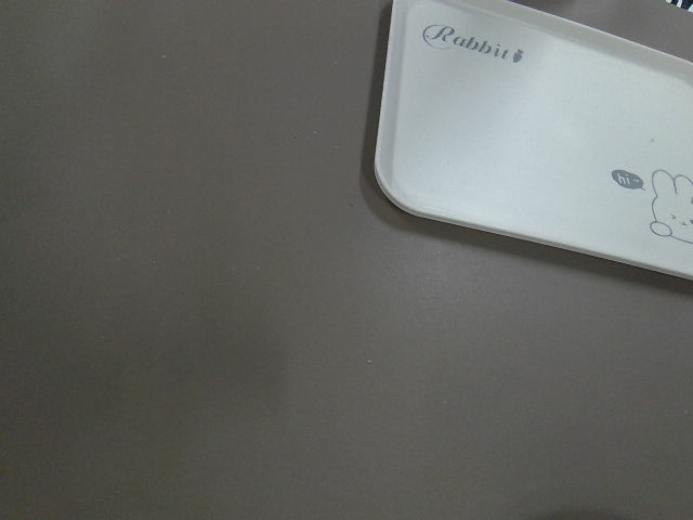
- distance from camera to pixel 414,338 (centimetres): 29.8
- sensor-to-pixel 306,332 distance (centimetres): 28.3
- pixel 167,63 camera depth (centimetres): 33.1
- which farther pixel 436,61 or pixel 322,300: pixel 436,61
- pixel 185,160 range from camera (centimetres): 30.7
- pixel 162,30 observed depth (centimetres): 34.1
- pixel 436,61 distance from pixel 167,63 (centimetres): 19.9
